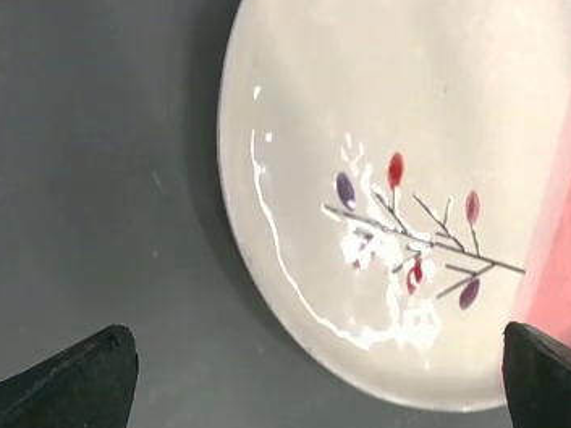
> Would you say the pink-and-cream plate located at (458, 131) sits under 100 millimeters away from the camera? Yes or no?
No.
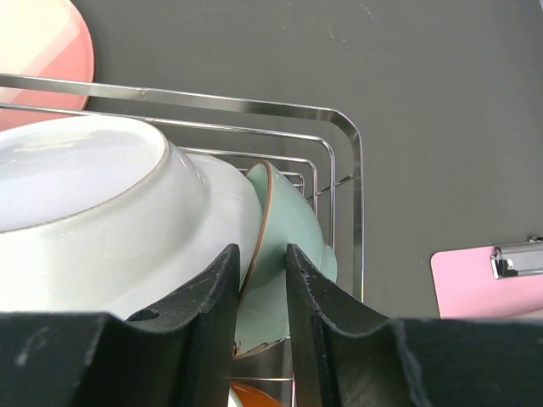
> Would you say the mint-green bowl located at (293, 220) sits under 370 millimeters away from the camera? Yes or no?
Yes.
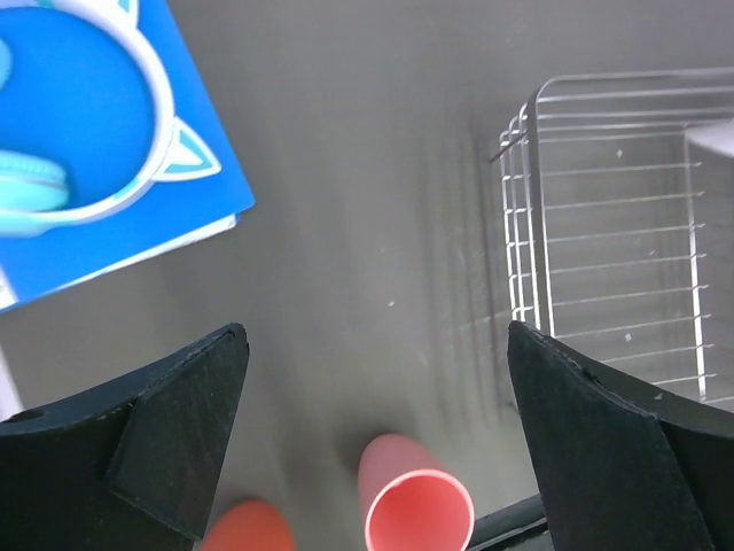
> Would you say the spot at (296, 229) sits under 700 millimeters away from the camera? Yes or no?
Yes.
